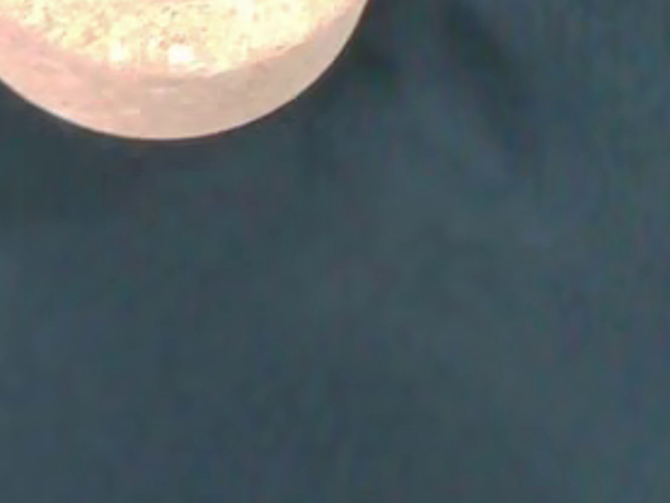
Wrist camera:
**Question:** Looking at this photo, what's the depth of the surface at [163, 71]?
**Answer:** 22.9 centimetres from the camera.

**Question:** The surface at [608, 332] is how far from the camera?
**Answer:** Roughly 25.9 centimetres.

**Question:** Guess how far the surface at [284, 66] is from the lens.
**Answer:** The surface at [284, 66] sits about 23.9 centimetres away.

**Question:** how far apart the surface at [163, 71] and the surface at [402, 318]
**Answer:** Roughly 6.0 centimetres.

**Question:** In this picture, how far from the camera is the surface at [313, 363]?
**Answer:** Roughly 24.7 centimetres.

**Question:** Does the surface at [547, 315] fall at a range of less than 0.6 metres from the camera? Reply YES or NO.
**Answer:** YES.

